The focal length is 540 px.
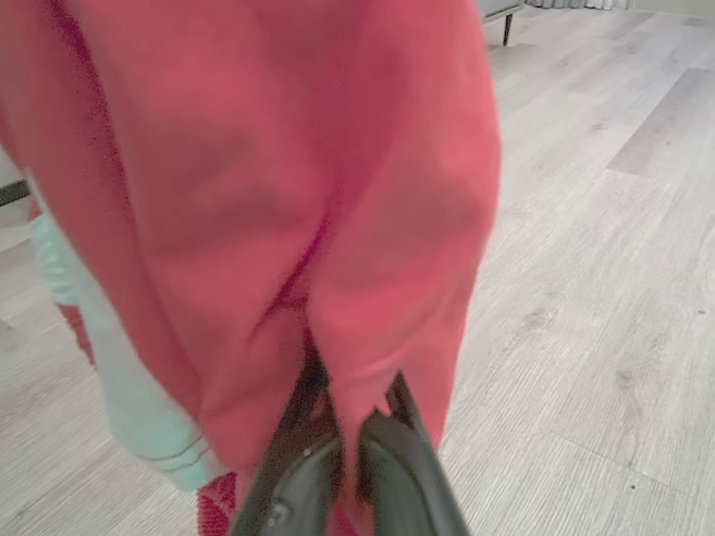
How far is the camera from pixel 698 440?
75.3 cm

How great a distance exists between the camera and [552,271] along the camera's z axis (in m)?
1.089

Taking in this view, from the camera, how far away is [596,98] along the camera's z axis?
197.4 centimetres

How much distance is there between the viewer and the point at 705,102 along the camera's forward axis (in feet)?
6.386

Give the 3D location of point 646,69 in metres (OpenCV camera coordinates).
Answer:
(1.221, -0.838, 2.292)

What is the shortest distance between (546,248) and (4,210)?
130.5 centimetres

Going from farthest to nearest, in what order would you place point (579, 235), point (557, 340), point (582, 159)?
point (582, 159), point (579, 235), point (557, 340)

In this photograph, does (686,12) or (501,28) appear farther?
(686,12)

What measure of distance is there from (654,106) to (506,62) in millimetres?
679

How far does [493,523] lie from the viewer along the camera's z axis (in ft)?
2.146

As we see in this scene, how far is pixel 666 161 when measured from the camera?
152.6 cm

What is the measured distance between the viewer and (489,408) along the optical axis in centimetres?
79.9

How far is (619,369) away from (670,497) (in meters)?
0.223

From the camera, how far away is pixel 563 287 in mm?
1044

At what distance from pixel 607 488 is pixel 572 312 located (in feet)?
1.174

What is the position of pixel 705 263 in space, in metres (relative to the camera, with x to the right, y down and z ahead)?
(0.705, -0.007, 1.107)

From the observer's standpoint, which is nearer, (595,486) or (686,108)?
(595,486)
